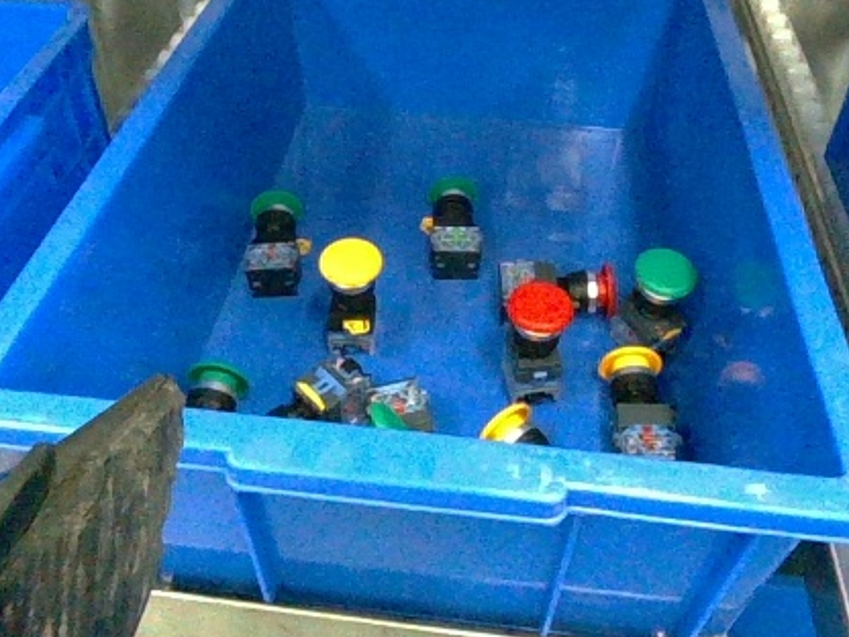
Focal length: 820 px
Planning a pinch grasp on the red button at 543,311: how wide is it, in centimeters? Roughly is fine.
Answer: 4 cm.
The big blue bin at 362,62 or the red button at 543,311: which one is nearer the camera?
Answer: The red button.
What's the range from the camera to the cap at 666,274, in centimeters? Roughly is fine.
Answer: 51 cm.
